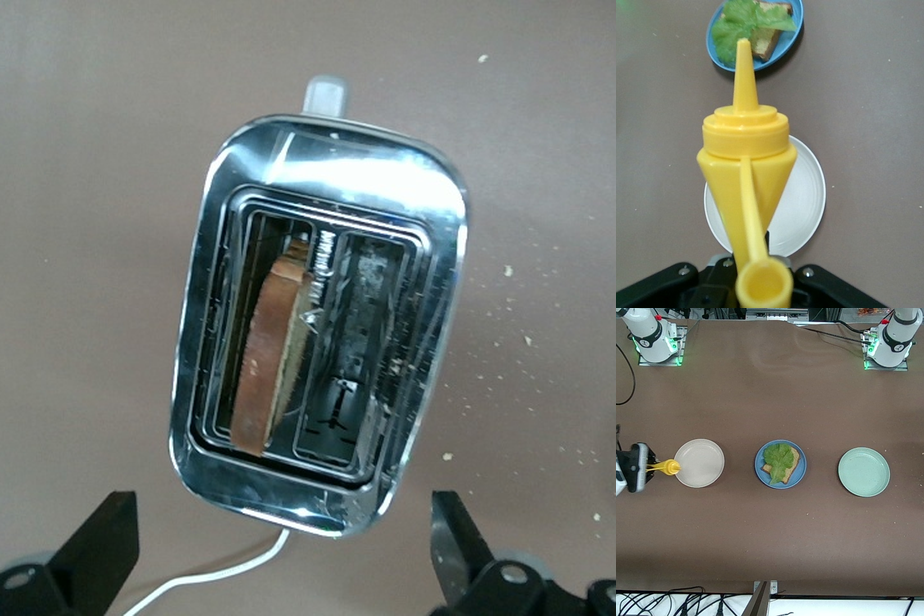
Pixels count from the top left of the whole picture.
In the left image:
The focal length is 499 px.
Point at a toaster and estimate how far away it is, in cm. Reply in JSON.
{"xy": [320, 341], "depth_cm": 29.7}
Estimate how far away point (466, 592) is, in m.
0.107
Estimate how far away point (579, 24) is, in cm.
39.2
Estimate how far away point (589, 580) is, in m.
0.485
